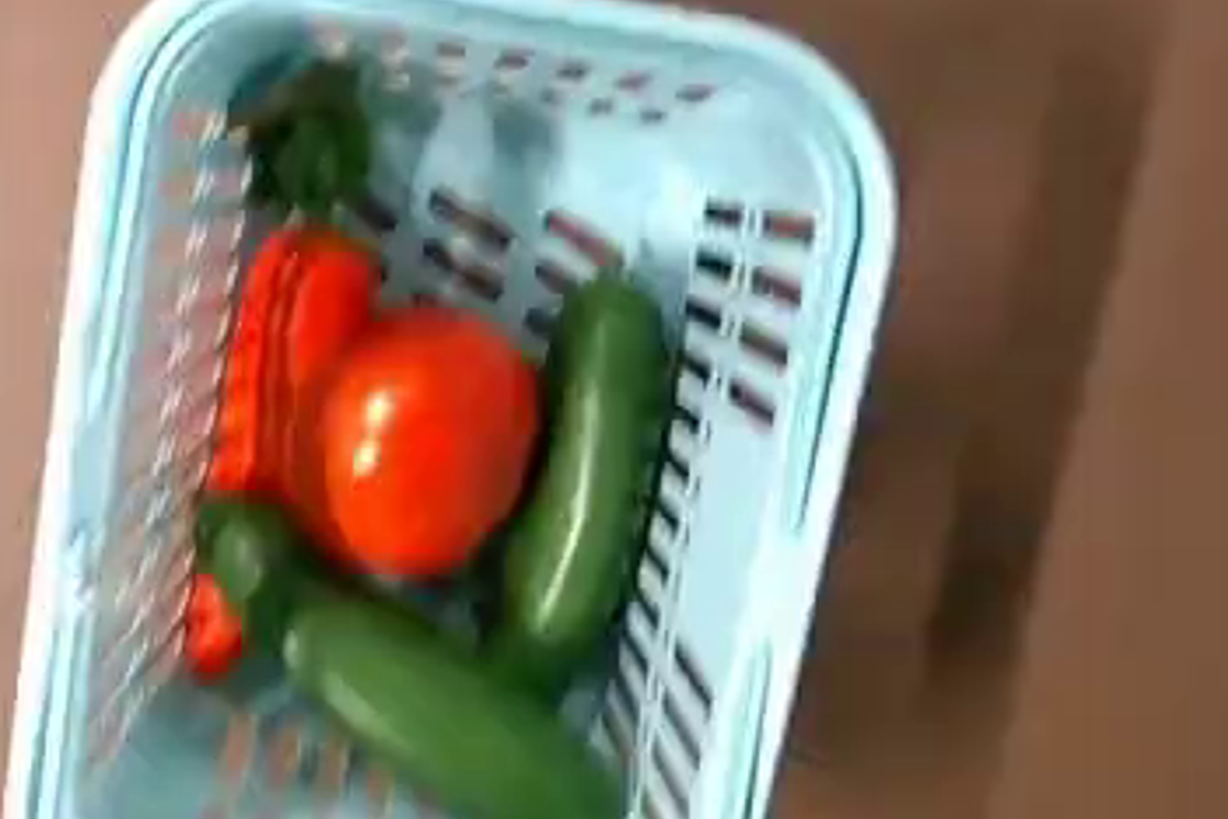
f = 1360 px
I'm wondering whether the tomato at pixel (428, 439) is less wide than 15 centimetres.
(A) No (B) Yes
B

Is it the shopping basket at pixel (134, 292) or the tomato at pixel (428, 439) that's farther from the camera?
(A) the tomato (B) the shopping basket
A

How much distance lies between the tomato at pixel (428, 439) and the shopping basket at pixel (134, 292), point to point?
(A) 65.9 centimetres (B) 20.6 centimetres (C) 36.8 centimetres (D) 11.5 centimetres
D

